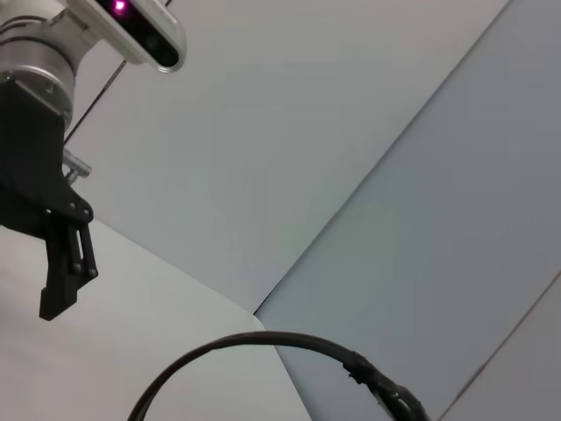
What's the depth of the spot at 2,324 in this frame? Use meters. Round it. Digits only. 0.41
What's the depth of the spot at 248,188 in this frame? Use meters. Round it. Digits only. 0.84
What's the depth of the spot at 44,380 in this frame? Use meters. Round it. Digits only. 0.39
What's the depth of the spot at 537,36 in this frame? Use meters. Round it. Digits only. 0.77
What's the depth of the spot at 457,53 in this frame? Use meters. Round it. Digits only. 0.87
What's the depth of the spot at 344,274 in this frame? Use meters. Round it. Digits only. 0.81
